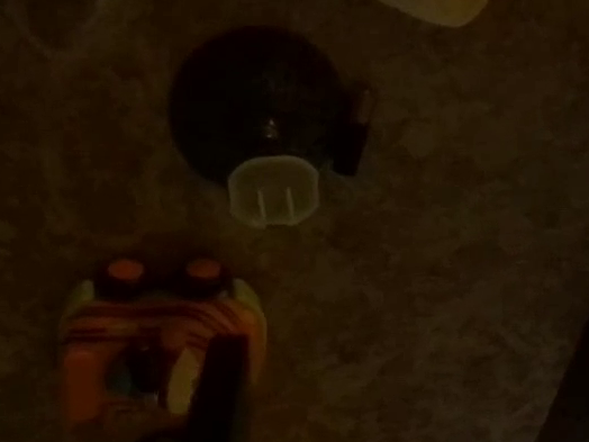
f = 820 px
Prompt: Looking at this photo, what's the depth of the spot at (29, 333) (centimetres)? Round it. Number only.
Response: 50

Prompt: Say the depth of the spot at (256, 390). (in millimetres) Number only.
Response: 546

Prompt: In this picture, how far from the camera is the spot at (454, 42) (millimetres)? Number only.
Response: 443

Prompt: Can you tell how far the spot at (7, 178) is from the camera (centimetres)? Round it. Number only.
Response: 45

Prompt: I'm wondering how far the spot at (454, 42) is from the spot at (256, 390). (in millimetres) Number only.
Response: 258

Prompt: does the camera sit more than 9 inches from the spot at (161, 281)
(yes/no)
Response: Yes

